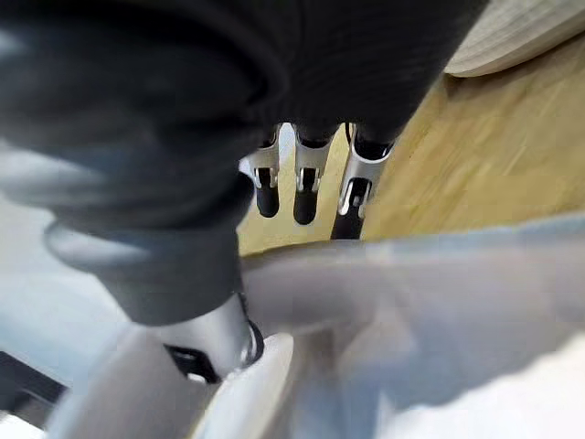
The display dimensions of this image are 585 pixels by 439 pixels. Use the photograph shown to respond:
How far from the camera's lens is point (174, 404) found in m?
0.087

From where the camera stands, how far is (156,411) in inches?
3.33

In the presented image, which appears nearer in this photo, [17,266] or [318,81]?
[318,81]

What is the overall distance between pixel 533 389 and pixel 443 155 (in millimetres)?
107

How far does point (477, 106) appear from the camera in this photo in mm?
138

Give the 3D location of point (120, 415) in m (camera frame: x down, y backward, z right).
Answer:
(0.055, -0.082, -0.049)

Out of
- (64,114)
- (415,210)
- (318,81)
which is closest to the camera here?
(64,114)

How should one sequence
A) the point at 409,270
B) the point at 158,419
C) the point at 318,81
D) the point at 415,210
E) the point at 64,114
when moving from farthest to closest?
the point at 415,210 → the point at 409,270 → the point at 158,419 → the point at 318,81 → the point at 64,114

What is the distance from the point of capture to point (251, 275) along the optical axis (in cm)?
10.5

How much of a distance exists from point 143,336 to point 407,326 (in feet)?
0.333

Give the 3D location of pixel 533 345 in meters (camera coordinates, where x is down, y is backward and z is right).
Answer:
(0.039, -0.095, 0.087)

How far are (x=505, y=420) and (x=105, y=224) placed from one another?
122 millimetres

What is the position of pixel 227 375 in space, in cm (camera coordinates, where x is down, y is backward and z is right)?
(3.8, -7.3, -1.5)

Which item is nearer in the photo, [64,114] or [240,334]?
[64,114]

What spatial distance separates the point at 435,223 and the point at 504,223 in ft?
0.092

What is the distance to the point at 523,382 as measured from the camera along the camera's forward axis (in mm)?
87

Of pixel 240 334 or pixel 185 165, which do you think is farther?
pixel 240 334

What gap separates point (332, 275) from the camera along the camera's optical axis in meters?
0.124

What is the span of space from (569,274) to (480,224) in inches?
1.20

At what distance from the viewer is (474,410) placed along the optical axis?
9.3cm

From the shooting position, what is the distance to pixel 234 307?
0.225 feet

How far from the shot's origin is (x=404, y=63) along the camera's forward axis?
55mm
